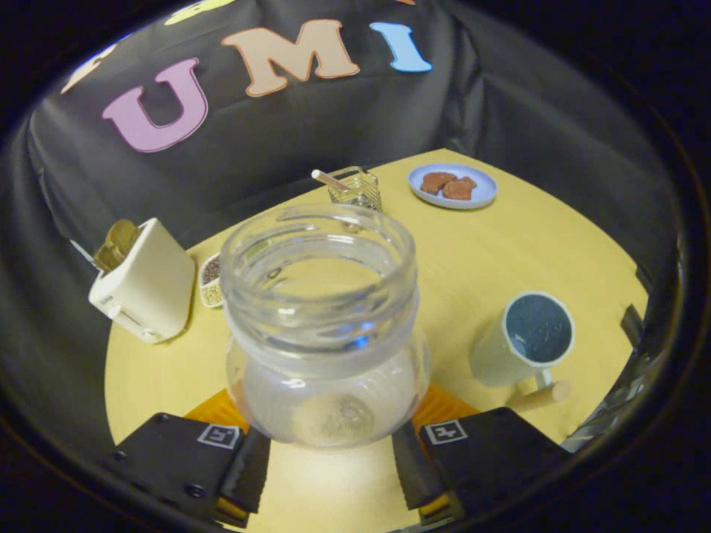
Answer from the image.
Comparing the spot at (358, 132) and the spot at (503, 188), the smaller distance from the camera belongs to the spot at (503, 188).
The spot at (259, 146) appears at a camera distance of 55 centimeters.
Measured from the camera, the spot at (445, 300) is 30 centimeters away.
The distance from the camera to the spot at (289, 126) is 54 centimeters.
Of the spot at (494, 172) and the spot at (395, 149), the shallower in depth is the spot at (494, 172).
